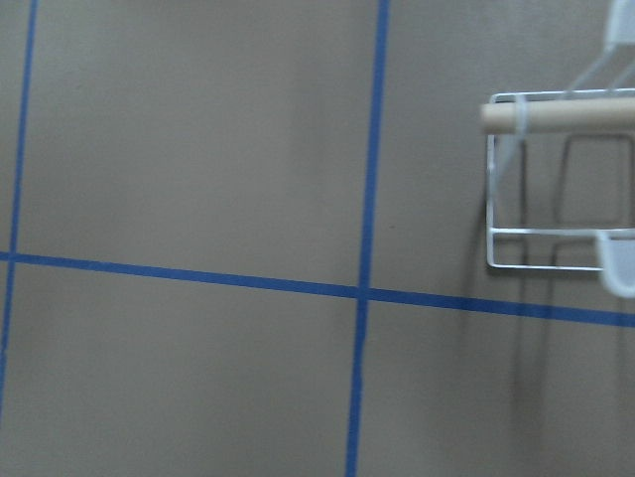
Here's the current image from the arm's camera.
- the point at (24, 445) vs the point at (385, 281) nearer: point at (385, 281)
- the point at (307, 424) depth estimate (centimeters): 39
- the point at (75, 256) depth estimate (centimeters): 48
